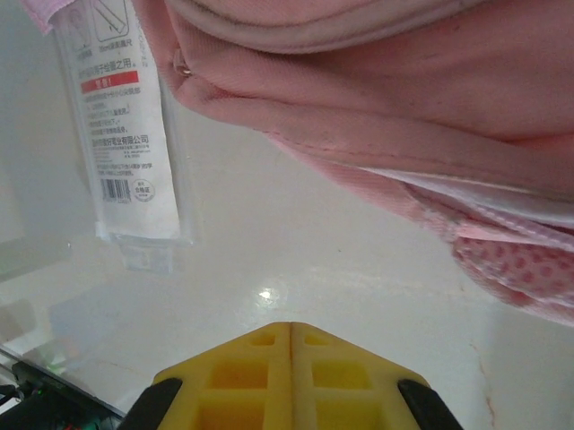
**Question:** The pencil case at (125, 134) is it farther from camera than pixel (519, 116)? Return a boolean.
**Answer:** true

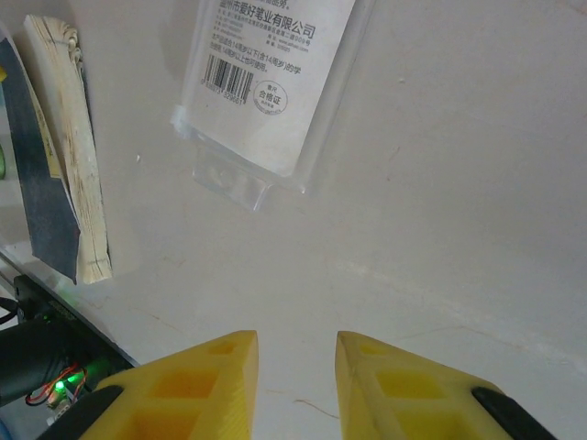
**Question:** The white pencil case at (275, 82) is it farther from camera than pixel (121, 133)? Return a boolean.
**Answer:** false

